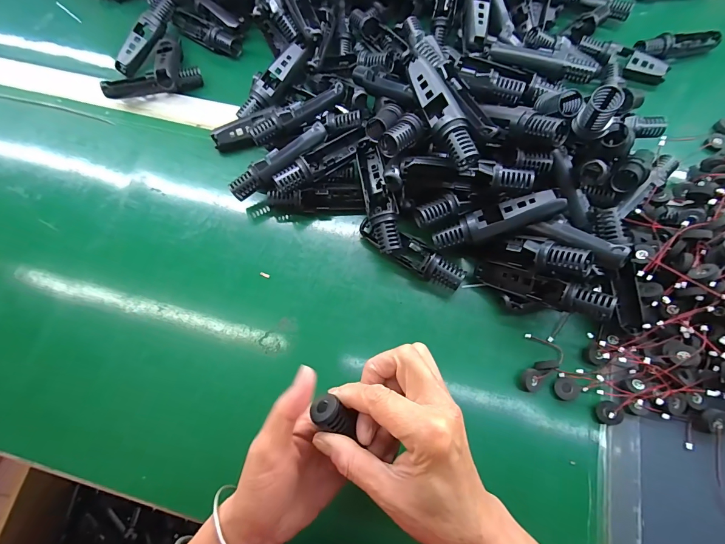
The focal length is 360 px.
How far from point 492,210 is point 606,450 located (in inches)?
9.48

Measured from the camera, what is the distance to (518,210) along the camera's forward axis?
33.1 centimetres

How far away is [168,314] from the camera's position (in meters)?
0.38

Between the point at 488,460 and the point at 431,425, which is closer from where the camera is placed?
the point at 431,425

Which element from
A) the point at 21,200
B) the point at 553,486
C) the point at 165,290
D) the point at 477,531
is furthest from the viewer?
the point at 21,200

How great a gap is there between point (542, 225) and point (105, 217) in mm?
477

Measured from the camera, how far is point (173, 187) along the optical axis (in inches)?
17.01

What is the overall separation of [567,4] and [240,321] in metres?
0.63

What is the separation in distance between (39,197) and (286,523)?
1.537ft

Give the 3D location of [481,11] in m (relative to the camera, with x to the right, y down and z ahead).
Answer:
(0.150, -0.330, 0.450)

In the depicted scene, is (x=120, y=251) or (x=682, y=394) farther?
(x=120, y=251)

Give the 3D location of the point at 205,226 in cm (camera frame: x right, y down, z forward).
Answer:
(-18.3, -5.3, 41.5)

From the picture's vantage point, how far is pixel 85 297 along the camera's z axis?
15.18 inches

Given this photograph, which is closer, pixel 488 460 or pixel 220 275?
pixel 488 460

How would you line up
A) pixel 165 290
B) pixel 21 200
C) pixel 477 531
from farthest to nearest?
pixel 21 200 > pixel 165 290 > pixel 477 531

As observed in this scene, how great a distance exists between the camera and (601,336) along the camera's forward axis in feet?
1.16

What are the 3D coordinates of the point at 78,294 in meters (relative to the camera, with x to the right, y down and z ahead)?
(-0.309, 0.024, 0.388)

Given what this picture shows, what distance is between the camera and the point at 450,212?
350mm

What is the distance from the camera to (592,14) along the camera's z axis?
1.639 feet

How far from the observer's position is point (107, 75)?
522 millimetres

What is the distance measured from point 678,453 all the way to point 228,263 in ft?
1.55

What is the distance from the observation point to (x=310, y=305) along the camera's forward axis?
37.8 centimetres

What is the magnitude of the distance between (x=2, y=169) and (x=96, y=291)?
21.9 cm
